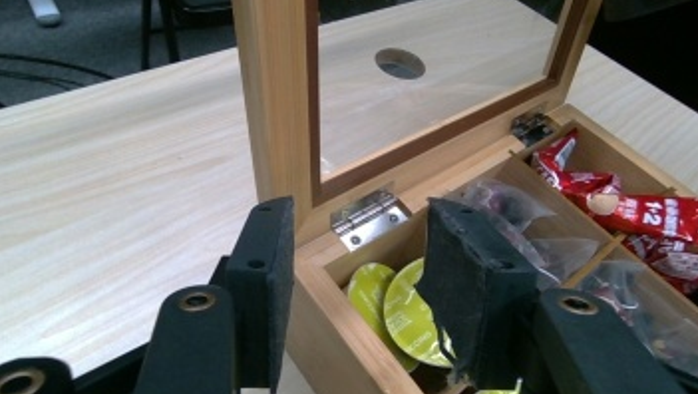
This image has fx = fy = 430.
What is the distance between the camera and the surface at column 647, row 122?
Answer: 44.1 centimetres
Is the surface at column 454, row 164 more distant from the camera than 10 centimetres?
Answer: Yes
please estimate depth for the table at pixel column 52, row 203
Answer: 25.2 centimetres
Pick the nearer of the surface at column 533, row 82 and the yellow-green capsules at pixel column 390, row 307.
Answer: The yellow-green capsules at pixel column 390, row 307
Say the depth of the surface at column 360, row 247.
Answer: 19.2 centimetres
